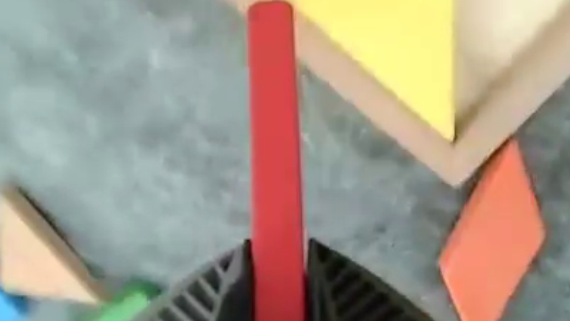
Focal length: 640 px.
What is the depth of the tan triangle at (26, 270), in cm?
20.8
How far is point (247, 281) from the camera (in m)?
0.117
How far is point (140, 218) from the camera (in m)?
0.208
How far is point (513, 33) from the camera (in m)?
0.184
